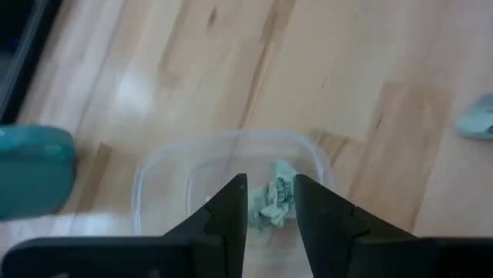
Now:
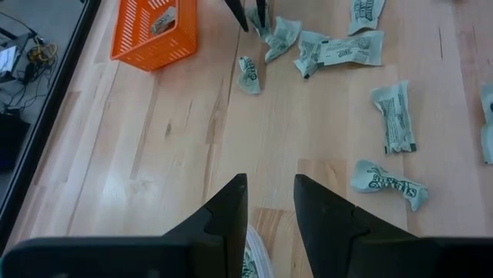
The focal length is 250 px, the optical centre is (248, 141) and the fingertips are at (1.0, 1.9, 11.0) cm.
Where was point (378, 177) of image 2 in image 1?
out of view
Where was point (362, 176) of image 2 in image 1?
[479, 116]
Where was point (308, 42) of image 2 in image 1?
out of view
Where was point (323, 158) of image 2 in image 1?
[419, 86]
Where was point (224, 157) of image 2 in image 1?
[281, 64]
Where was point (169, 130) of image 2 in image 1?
[213, 15]
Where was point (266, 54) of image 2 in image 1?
out of view
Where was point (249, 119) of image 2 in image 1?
[325, 19]
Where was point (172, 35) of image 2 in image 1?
out of view
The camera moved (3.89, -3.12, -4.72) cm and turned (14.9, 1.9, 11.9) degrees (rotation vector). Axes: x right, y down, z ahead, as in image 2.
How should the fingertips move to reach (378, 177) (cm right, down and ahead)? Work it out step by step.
In image 1: out of view, so can't triangulate
Estimated depth ≈ 19.4 cm
Right of the camera = (x − centre x) × depth ÷ focal length = (378 − 248) × 19.4 ÷ 250 = 10.1 cm
Down from the camera = (y − centre y) × depth ÷ focal length = (177 − 141) × 19.4 ÷ 250 = 2.8 cm
Offset = (right, down, depth) − fingertips = (10.1, 2.8, 19.4) − (1.0, 1.9, 11.0) = (9.1, 0.9, 8.4) cm
Is that point where the fingertips would close? no
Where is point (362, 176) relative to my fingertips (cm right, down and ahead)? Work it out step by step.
In image 1: (479, 116)
Lens distortion: small
Without the rotation = (479, 116) rotated by (-14.9, -1.9, -11.9) degrees = (458, 136)
Disparity in x = 458 − 362 = 96 px
Pixels from centre = 458 − 248 = 210 px
Depth = (focal length × move right − pixels from centre × move ahead) ÷ disparity = (250 × 3.89 − 210 × (-4.72)) ÷ 96 = (972.5 − (-991.2)) ÷ 96 = 1963.7 ÷ 96 = 20.5 cm
Right of the camera = (x − centre x) × depth ÷ focal length = (362 − 248) × 20.5 ÷ 250 = 9.3 cm
Down from the camera = (y − centre y) × depth ÷ focal length = (176 − 141) × 20.5 ÷ 250 = 2.9 cm
Offset = (right, down, depth) − fingertips = (9.3, 2.9, 20.5) − (1.0, 1.9, 11.0) = (8.3, 1.0, 9.5) cm
Is that point where the fingertips would close? no
